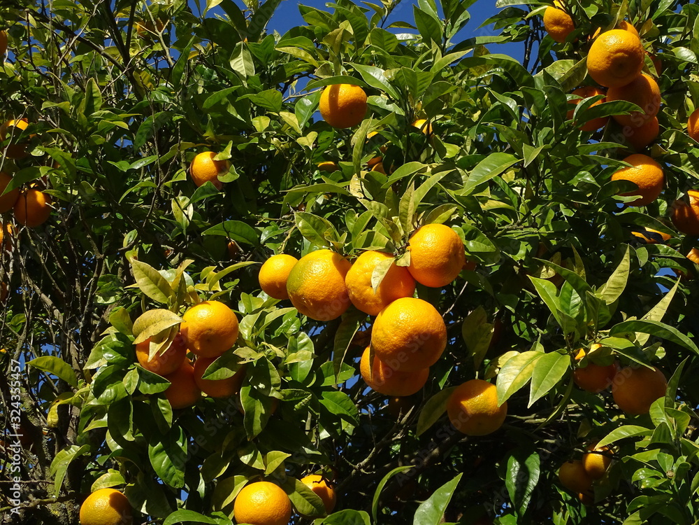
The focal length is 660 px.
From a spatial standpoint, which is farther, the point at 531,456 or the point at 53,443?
the point at 53,443

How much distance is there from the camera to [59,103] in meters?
2.29

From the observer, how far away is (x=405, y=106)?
6.53 feet

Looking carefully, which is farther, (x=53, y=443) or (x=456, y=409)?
(x=53, y=443)

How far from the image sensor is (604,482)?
6.82 ft

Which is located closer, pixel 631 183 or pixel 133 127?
pixel 631 183

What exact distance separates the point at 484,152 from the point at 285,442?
1.25 metres

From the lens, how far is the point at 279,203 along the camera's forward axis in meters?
2.68

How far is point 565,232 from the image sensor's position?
2023mm

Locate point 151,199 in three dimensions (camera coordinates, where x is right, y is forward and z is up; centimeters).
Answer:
(-84, 280, 27)

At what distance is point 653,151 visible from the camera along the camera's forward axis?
2193 mm

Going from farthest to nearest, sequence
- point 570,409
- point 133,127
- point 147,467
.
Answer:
point 133,127, point 570,409, point 147,467

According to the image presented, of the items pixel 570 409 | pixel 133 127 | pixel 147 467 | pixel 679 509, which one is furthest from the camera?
pixel 133 127

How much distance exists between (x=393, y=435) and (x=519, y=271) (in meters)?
0.68

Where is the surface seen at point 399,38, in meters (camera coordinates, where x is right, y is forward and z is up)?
(0.19, 2.53, 0.86)

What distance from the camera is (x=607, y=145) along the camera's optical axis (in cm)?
186

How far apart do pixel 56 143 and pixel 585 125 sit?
1.95m

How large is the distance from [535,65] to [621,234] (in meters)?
1.06

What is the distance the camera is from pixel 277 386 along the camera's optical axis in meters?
1.79

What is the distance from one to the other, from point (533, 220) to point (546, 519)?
1272mm

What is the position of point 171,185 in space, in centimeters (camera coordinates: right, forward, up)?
(-73, 269, 31)

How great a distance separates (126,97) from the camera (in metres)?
3.05

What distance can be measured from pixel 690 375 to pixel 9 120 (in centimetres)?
268
